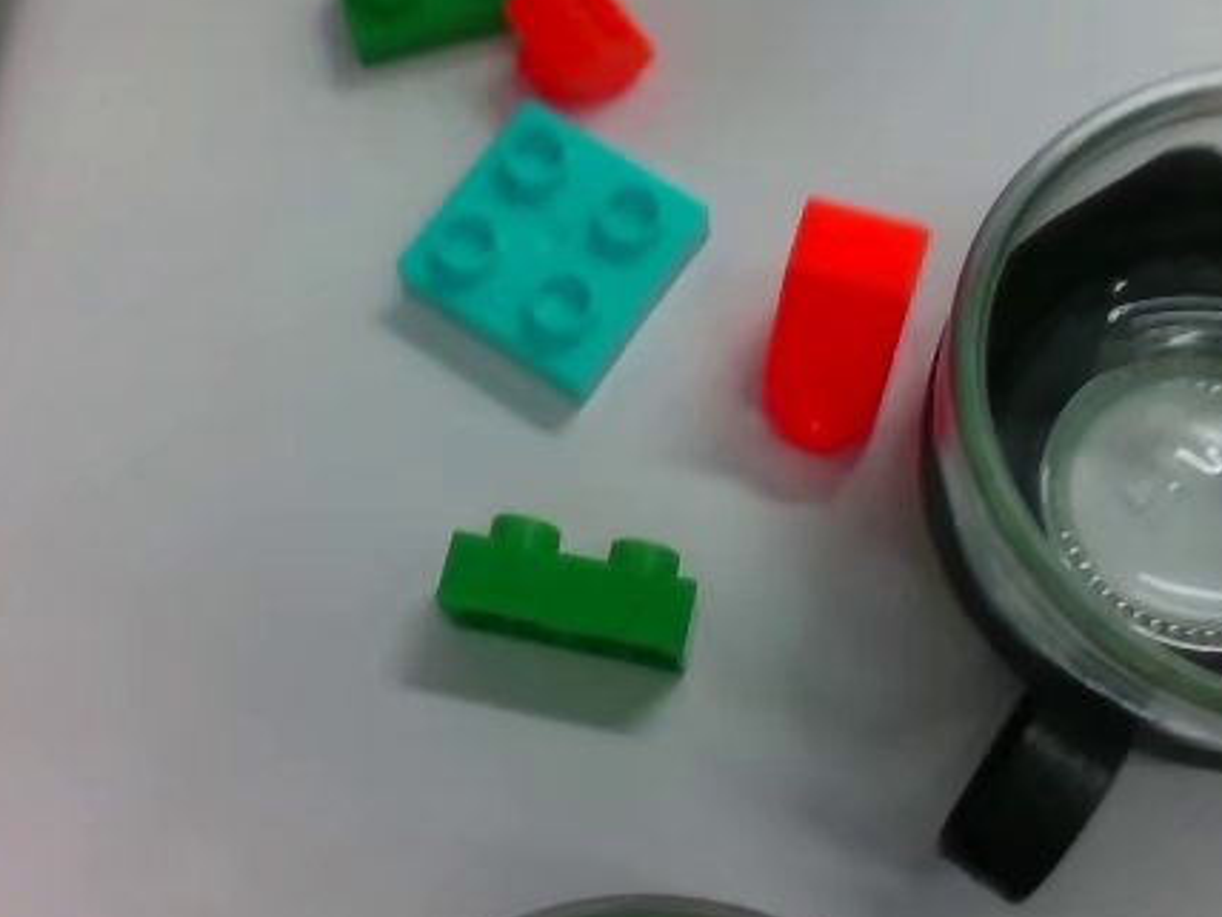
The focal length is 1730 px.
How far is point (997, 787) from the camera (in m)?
0.197
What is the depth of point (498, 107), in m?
0.255
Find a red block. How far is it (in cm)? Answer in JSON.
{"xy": [840, 315], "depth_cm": 21.4}
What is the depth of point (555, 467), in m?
0.236
